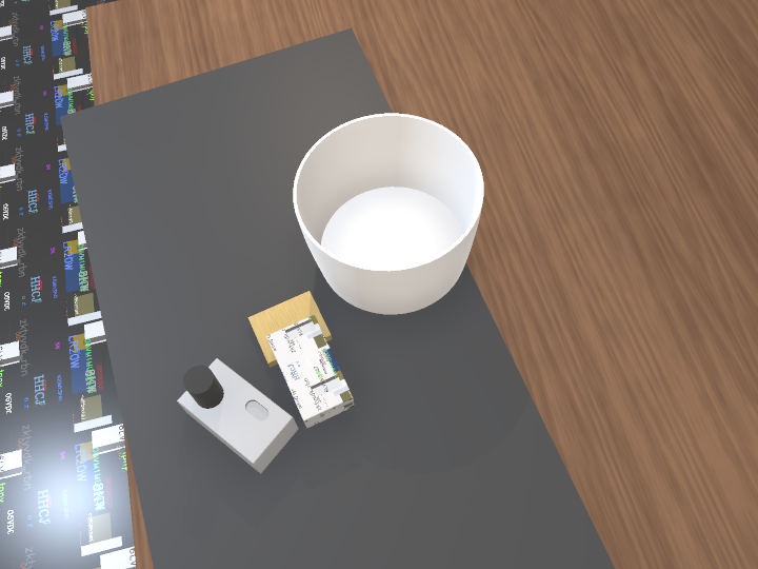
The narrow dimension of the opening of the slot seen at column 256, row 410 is 1 centimeter.
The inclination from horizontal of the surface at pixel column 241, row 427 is 0 degrees.
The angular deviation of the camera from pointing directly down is 28 degrees.
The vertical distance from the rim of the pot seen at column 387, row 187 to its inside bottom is 9 centimeters.
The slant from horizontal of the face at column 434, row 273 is 86 degrees.
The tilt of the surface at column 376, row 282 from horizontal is 86 degrees.
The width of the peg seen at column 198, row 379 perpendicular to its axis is 2 centimeters.
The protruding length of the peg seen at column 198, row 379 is 3 centimeters.
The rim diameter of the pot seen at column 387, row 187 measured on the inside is 15 centimeters.
